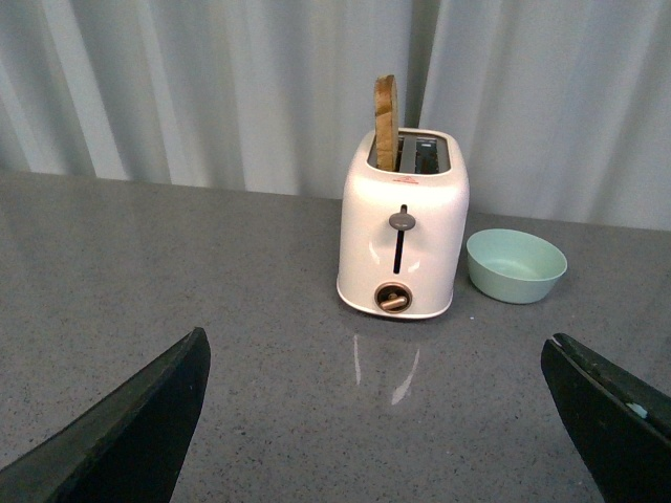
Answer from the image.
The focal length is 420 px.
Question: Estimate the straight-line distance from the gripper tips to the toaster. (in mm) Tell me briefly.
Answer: Measured from the fingertips, the toaster is 283 millimetres away.

